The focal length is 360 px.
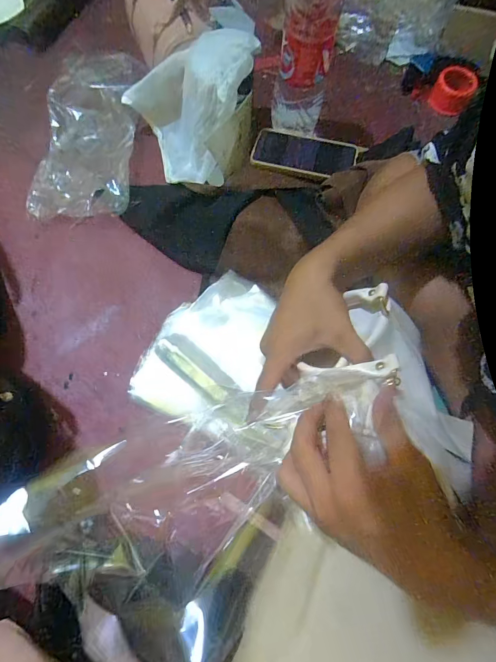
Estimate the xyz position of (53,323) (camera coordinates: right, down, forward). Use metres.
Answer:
(-0.311, -0.012, 0.575)

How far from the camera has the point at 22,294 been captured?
597 millimetres

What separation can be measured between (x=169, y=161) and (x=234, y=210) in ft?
0.624

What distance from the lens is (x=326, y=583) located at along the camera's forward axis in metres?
0.394

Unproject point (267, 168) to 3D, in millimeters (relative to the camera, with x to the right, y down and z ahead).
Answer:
(32, -267, 590)

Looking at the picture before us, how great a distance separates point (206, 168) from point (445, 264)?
16.74 inches

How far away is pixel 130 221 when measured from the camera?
0.618 metres

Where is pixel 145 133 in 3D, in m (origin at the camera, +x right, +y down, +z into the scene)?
(-0.199, -0.382, 0.693)

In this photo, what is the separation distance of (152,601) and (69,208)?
59.1 cm

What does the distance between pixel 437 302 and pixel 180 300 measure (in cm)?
38.4

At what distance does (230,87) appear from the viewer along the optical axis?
0.529 metres

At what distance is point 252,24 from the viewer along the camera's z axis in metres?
0.880

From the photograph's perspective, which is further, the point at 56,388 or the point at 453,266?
the point at 56,388

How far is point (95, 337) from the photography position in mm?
577

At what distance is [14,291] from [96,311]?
0.147 m

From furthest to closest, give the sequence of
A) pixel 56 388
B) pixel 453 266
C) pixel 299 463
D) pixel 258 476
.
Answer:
pixel 56 388, pixel 453 266, pixel 258 476, pixel 299 463

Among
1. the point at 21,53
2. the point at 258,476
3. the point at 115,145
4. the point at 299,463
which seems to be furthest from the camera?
the point at 21,53

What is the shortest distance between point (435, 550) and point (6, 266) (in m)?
0.699

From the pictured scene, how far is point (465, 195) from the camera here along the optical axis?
0.342 metres

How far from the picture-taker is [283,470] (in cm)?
27.1

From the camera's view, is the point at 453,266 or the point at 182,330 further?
the point at 182,330

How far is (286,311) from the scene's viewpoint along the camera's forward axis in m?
0.347

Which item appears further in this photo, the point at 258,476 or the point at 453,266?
the point at 453,266
